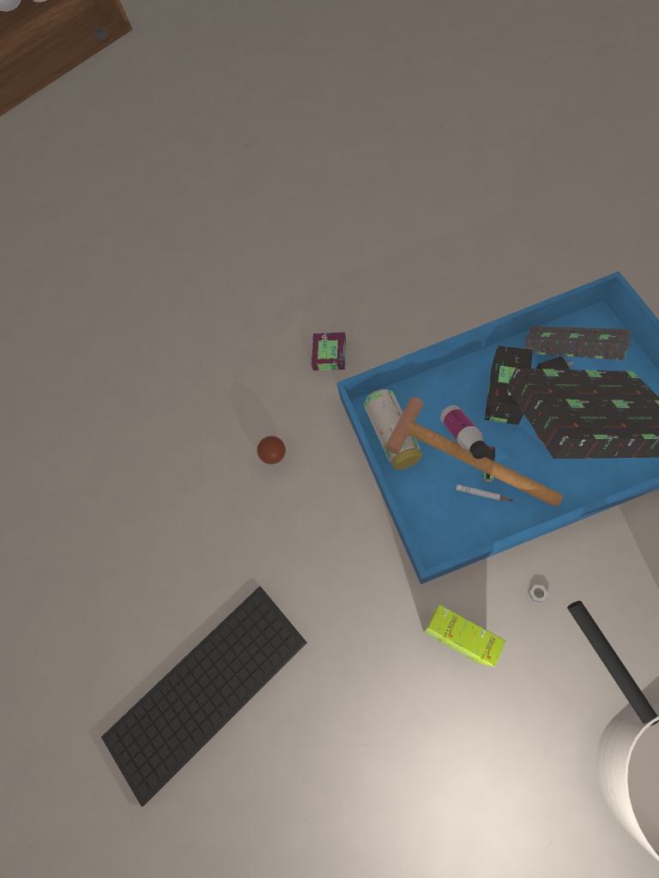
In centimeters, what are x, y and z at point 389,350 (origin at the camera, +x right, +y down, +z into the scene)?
(13.0, -19.1, 107.3)

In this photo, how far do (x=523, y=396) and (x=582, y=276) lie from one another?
1.348 feet

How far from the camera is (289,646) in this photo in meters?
0.853

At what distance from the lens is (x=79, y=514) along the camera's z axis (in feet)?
3.363

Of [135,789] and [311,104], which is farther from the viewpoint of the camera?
[311,104]

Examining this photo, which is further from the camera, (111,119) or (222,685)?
(111,119)

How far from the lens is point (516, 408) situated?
90.6 cm

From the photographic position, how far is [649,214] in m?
1.114

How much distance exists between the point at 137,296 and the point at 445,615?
3.383 feet

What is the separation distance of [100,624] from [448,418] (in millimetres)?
753

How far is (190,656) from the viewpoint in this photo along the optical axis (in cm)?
87.2

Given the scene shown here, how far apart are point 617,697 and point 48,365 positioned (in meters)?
1.326

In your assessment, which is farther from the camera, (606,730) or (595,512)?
(595,512)

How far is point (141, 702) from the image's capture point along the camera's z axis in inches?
33.62

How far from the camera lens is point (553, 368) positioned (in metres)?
0.958

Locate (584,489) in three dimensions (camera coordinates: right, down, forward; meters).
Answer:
(0.461, 0.091, 0.899)

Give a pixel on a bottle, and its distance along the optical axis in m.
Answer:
[464,431], 0.874 m

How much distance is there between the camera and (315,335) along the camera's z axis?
1082 millimetres
